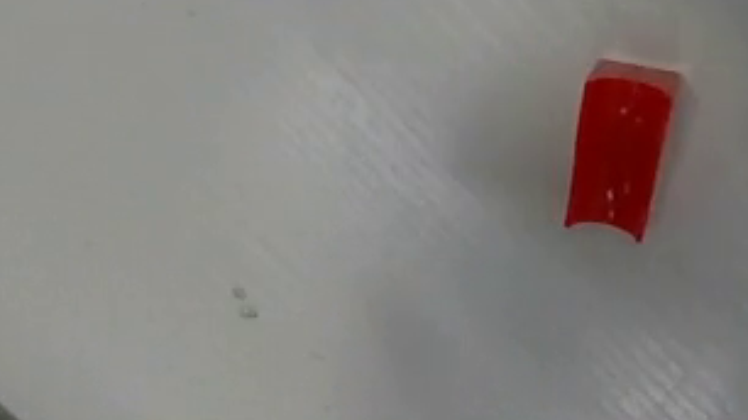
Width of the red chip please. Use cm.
1.5 cm

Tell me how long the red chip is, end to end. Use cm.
3.0 cm

